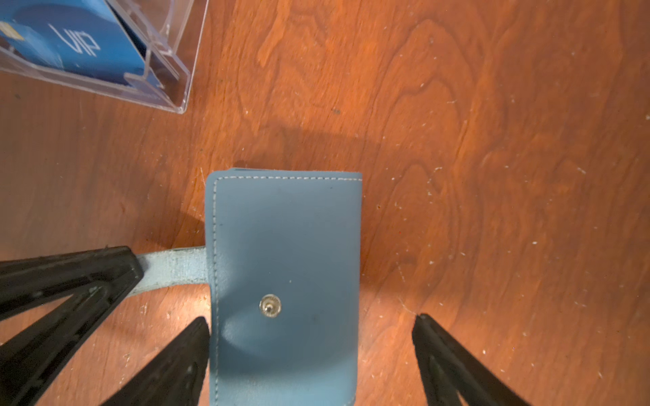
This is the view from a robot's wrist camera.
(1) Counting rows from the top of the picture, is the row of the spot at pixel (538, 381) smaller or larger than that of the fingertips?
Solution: The row number is larger for the spot at pixel (538, 381).
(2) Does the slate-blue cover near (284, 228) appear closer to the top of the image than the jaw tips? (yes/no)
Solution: Yes.
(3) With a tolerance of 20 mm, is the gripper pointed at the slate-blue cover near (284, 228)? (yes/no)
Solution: no
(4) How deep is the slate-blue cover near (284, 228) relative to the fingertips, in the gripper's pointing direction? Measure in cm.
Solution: Close to 1.0 cm.
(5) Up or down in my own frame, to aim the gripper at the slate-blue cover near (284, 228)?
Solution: Move up.
